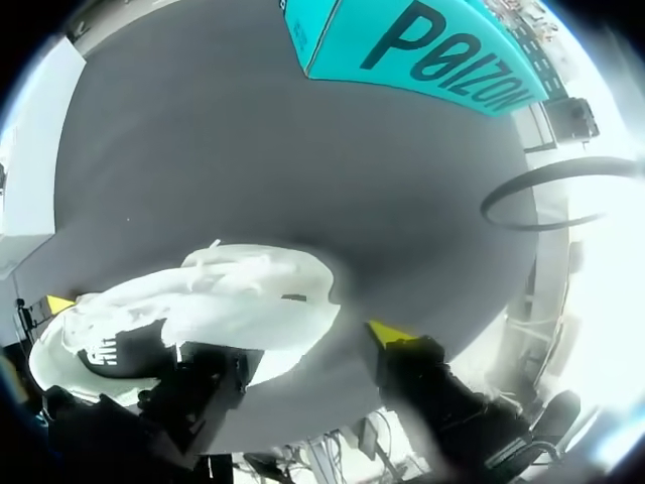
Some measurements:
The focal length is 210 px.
Question: depth from camera for pixel (442, 201)
Use cm.
Answer: 22.2 centimetres.

Question: How far into the scene is pixel (439, 219), counting from the camera in cm?
Answer: 22.1 centimetres.

Question: Is pixel (394, 140) further away from the camera than pixel (195, 192)?
Answer: Yes.

Question: I need to know if pixel (388, 141) is closer than 8 centimetres to the camera.
Answer: No.

Question: Let me know the depth of pixel (399, 74). Use cm.
Answer: 16.6 centimetres.

Question: Is pixel (407, 225) in excess of 10 centimetres from the lens?
Answer: Yes.

Question: Say how far pixel (399, 74) is from pixel (195, 192). Use cm.
Answer: 24.1 centimetres.

Question: What is the true 3D distance from pixel (407, 225) to pixel (439, 219) in cm?
Answer: 5.4 centimetres.

